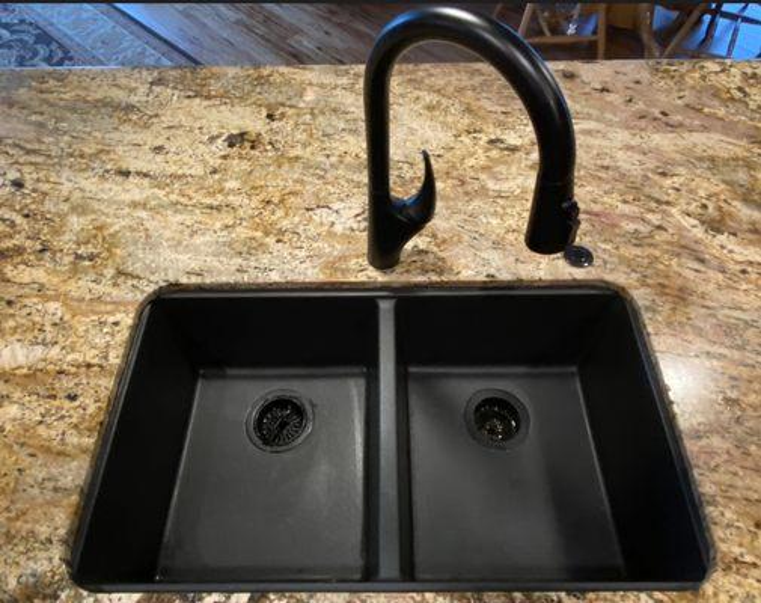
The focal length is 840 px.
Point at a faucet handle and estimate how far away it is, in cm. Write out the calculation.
Location: (421, 198)
Opposite edges: (412, 222), (430, 156)
Apparent span = √((430 - 412)² + (222 - 156)²) = 68 px
Real span ≈ 9.6 cm
Depth = focal length · real span / apparent span = 840 · 9.6 / 68 = 118.6 cm
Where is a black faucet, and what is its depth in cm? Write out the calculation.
Location: (531, 92)
Opposite edges: (416, 11), (537, 252)
Apparent span = √((537 - 416)² + (252 - 11)²) = 270 px
Real span ≈ 32.2 cm
Depth = focal length · real span / apparent span = 840 · 32.2 / 270 = 100.2 cm
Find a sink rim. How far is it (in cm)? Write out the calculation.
Location: (394, 294)
Opposite edges: (100, 430), (678, 434)
Apparent span = √((678 - 100)² + (434 - 430)²) = 578 px
Real span ≈ 82.8 cm
Depth = focal length · real span / apparent span = 840 · 82.8 / 578 = 120.3 cm
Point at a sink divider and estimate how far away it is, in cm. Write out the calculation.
Location: (389, 462)
Opposite edges: (386, 299), (389, 579)
Apparent span = √((389 - 386)² + (579 - 299)²) = 280 px
Real span ≈ 38.8 cm
Depth = focal length · real span / apparent span = 840 · 38.8 / 280 = 116.4 cm
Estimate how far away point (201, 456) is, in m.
1.315
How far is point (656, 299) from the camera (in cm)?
122.1
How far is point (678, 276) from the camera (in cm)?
124.4
